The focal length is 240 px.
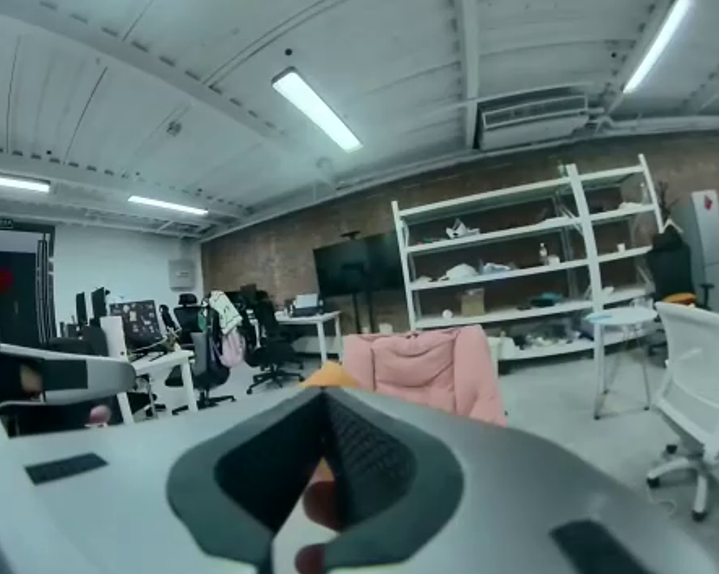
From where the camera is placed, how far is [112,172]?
198.1 centimetres

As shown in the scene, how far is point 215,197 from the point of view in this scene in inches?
138.84

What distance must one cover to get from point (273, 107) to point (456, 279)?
2554mm

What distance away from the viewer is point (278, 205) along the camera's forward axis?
4063mm

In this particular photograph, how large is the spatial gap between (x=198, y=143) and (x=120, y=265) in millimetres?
3200

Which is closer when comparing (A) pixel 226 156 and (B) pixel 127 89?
(B) pixel 127 89

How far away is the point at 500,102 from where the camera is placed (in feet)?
6.79

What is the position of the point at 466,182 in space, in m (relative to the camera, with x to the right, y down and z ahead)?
(1.461, -1.367, 3.022)

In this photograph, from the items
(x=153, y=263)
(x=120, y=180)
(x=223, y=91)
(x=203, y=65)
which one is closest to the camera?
(x=203, y=65)

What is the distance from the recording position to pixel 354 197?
3599 millimetres

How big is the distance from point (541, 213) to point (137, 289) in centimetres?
670.8

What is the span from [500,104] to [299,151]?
2356 mm

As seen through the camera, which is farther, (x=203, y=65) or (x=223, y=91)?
(x=223, y=91)

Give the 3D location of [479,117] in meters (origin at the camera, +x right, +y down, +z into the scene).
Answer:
(1.398, -1.848, 2.277)

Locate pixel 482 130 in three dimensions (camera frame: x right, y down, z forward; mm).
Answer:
(1458, -1742, 2373)

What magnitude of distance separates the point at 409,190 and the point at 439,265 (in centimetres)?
112.0

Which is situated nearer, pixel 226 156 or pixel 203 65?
pixel 203 65

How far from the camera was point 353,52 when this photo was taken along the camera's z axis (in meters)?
1.44

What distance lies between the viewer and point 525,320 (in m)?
2.79

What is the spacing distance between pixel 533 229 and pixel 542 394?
156.7cm

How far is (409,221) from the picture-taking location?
10.116 ft

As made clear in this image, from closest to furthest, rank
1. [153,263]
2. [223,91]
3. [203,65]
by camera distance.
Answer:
1. [203,65]
2. [223,91]
3. [153,263]

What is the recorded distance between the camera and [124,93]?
3.547ft
